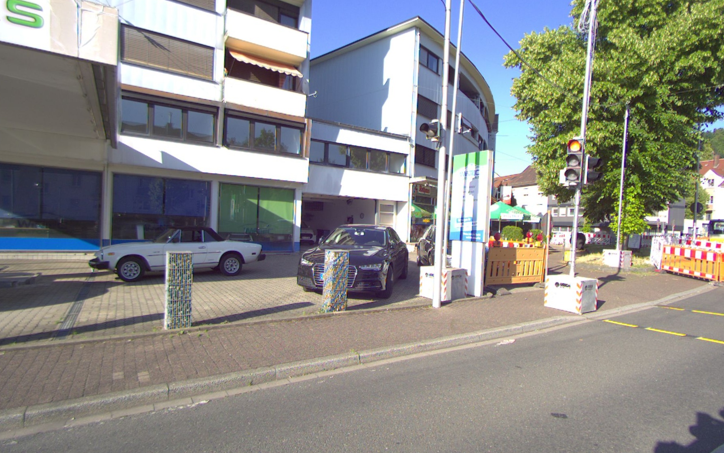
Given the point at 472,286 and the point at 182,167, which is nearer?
the point at 472,286

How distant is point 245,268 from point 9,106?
7.01 m

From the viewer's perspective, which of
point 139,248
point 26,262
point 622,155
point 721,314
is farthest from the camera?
point 622,155

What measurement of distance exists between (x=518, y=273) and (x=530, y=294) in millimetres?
1396

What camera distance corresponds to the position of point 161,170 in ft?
50.3

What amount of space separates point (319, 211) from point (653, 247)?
1806cm

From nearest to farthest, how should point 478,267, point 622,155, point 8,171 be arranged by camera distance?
point 478,267, point 8,171, point 622,155

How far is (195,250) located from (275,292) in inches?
131

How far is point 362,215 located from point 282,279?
47.3 feet

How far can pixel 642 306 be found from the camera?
8.21 m

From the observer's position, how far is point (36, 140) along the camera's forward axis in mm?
12868

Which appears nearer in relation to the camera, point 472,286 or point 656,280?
point 472,286

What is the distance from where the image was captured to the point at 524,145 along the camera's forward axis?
1765cm

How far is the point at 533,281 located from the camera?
10665mm

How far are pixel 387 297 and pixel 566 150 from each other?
448 centimetres

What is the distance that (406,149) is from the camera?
846 inches

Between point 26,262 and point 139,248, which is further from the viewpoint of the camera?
point 26,262

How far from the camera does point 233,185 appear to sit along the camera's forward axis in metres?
16.8

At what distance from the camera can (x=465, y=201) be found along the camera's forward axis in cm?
880

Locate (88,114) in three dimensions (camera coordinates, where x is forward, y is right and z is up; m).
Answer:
(10.40, -7.08, 2.78)

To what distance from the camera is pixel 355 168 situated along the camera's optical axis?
19901mm

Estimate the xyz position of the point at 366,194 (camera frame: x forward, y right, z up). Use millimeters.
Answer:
(20261, 252, 1549)

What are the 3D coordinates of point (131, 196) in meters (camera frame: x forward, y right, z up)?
(14.91, -8.56, 1.05)
